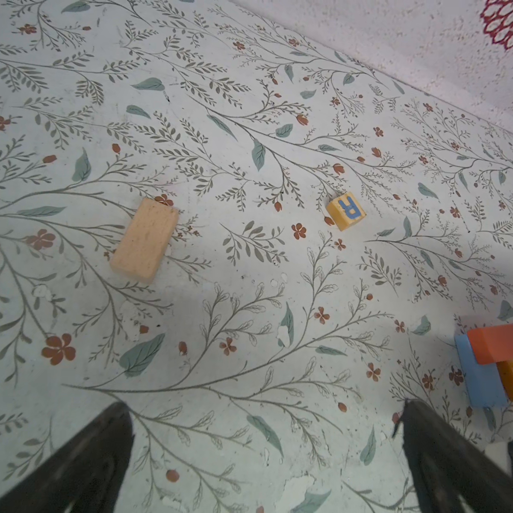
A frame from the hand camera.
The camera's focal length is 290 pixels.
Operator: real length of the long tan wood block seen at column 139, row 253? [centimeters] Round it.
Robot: 6
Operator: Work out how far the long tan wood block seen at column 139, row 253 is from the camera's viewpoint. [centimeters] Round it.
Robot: 21
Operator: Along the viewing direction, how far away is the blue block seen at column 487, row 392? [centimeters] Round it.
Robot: 26
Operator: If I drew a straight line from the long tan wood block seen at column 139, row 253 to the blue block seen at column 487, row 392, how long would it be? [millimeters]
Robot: 319
